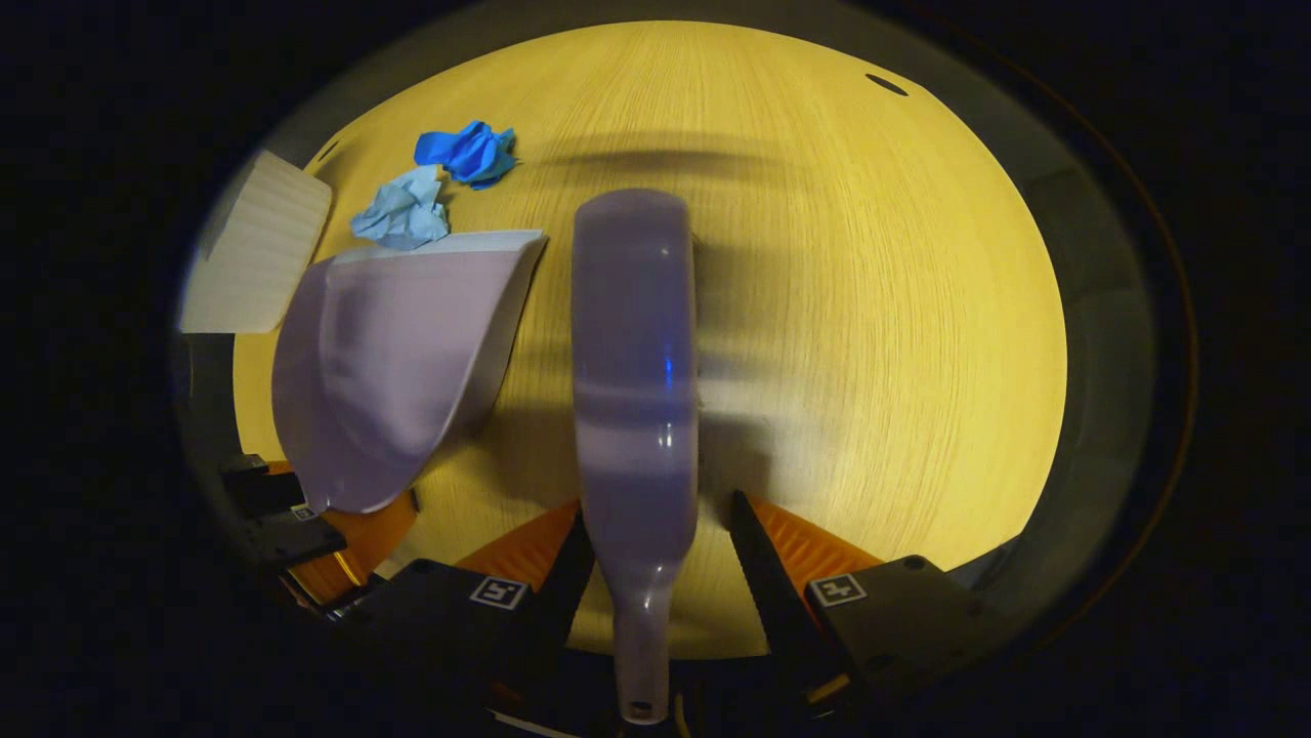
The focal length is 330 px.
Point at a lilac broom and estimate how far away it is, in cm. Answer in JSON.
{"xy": [634, 359], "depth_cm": 8.5}
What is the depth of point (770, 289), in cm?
12.7
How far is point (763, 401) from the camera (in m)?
0.131
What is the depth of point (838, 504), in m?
0.129
